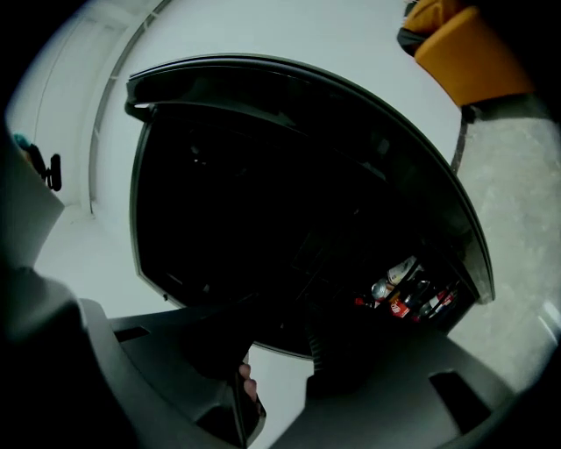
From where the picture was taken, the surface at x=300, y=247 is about 0.438 m away.
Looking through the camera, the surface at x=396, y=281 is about 0.348 m away.
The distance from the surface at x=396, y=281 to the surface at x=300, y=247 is 0.364 m.
